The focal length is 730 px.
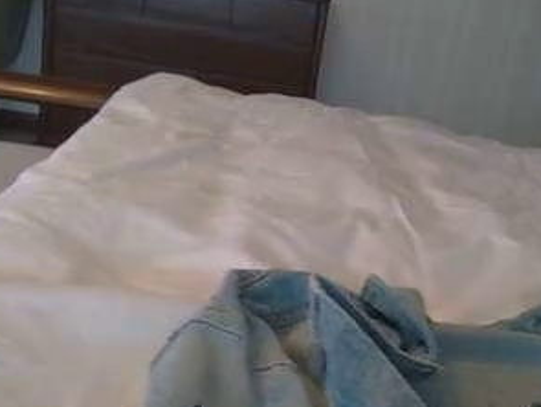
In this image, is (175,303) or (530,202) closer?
(175,303)

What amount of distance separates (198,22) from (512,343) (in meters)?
2.760

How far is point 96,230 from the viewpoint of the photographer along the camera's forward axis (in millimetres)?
686

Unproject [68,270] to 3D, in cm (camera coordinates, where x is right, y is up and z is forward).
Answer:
(-16.2, -5.5, 59.5)

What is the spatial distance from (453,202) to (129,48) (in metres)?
2.387

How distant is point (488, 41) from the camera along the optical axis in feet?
12.140

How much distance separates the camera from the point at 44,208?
697mm

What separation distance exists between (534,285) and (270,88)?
256.5cm

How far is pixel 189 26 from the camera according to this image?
3.138m

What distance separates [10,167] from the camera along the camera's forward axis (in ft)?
4.835

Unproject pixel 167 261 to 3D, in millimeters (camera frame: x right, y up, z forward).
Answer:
(-92, -52, 658)

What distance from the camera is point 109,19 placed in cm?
311.5

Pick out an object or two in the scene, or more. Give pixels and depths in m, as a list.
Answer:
- denim (474, 389): 0.514 m

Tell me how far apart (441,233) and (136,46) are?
99.28 inches

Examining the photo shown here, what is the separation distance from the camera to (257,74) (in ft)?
10.503

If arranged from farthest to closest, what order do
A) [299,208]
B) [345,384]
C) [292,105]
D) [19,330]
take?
1. [292,105]
2. [299,208]
3. [19,330]
4. [345,384]

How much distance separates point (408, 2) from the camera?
3632 mm

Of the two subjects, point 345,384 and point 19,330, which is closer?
point 345,384
